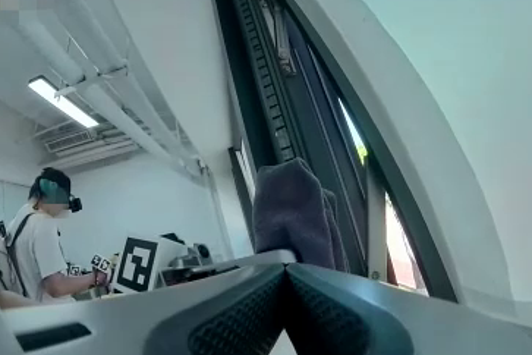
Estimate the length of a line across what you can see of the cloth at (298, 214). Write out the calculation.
True span: about 8.3 cm
Opposite edges: (252, 214), (334, 214)
Span in pixels = 334 - 252 = 82 px
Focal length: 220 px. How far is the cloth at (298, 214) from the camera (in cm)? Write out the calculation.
Distance from the camera = focal length * true span / span in pixels = 220 * 8.3 / 82 = 22.3 cm
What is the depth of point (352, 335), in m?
0.061
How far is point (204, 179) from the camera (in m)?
3.290
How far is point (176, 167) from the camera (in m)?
2.631
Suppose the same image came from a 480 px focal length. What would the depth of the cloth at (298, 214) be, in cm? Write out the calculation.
Distance from the camera = focal length * true span / span in pixels = 480 * 8.3 / 82 = 48.6 cm
